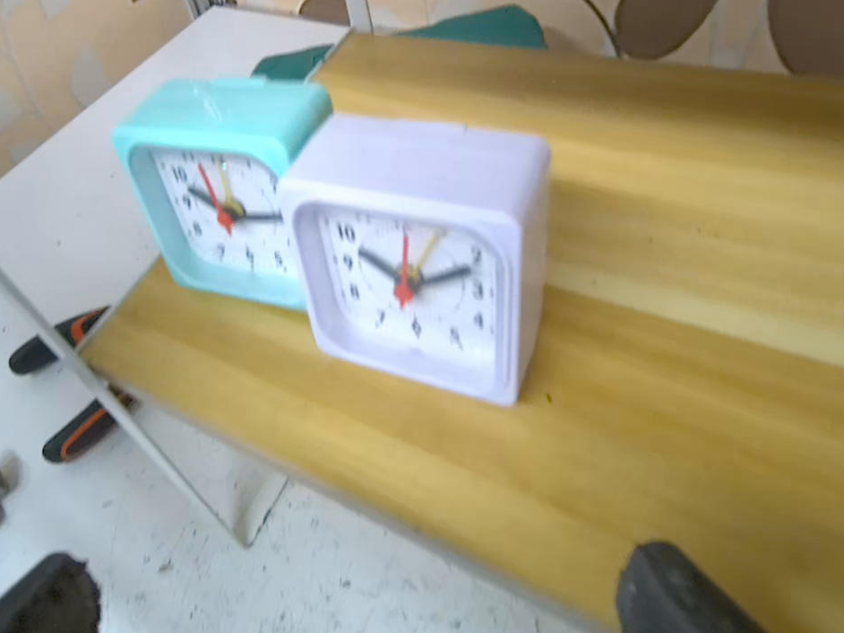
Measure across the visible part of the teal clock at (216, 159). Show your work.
Physical size: about 6.7 cm
Edge pixels: (198, 289), (228, 79)
Size in pixels = sqrt((228 - 198)^2 + (289 - 79)^2) = 212 px
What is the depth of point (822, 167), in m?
0.194
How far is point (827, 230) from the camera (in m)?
0.178
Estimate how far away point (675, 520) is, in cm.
13.8
